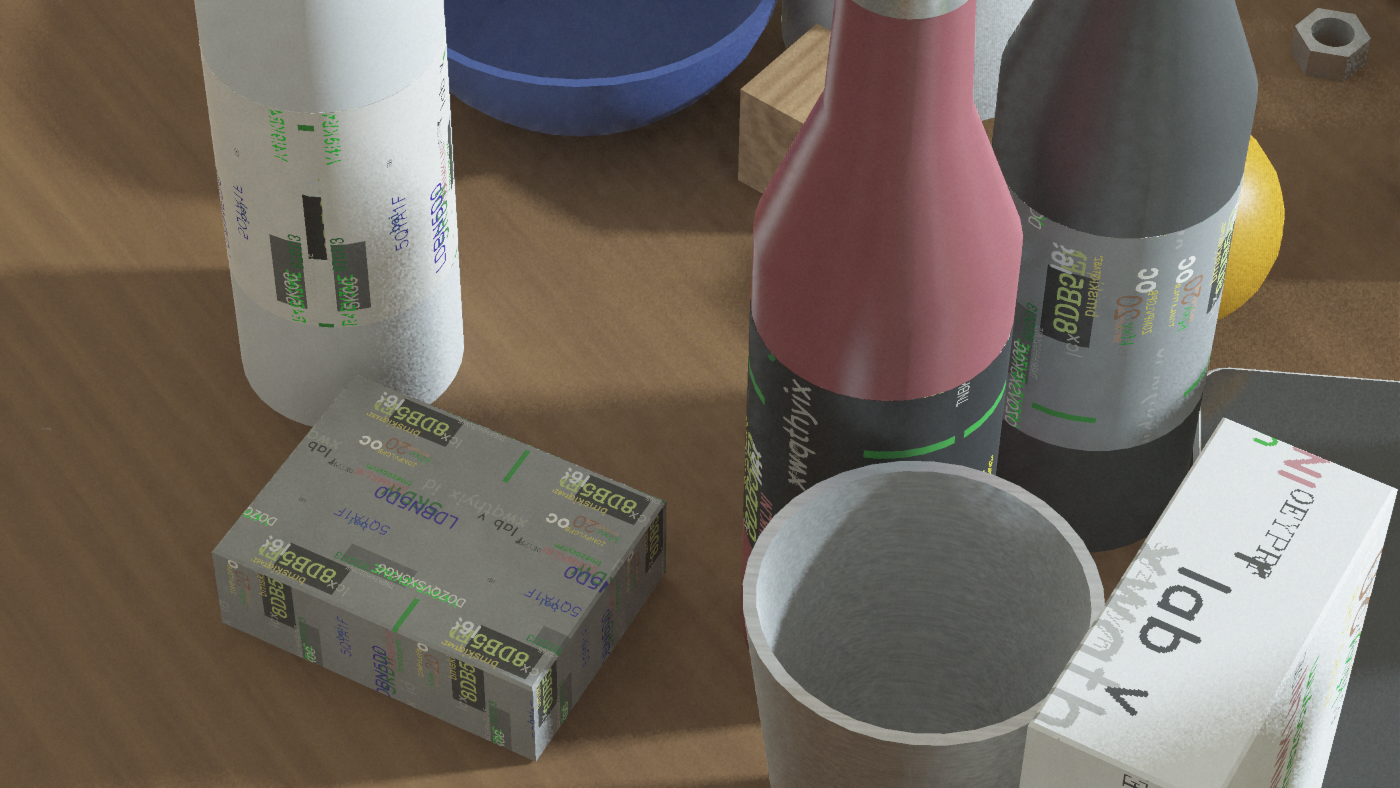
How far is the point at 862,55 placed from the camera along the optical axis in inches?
27.17

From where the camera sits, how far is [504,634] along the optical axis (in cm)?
80.5

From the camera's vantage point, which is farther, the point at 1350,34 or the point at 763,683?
the point at 1350,34

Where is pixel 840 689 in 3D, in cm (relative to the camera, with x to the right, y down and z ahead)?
(3.3, 6.9, 78.8)

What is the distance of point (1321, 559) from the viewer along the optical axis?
64.9cm

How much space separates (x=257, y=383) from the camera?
89.1 centimetres

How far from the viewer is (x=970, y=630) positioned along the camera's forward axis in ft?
2.545

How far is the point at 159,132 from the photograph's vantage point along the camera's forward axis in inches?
37.90

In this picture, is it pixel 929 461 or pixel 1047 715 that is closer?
pixel 1047 715

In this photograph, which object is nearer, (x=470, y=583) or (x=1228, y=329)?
(x=470, y=583)

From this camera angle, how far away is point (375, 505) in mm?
831

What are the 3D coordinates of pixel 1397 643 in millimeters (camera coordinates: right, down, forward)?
(173, 62, 833)

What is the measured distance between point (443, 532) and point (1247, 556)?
0.245 m

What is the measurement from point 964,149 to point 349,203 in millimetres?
182

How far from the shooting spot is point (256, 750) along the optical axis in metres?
0.818

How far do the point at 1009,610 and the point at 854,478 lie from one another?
5.0cm

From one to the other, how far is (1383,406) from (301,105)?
0.298 metres
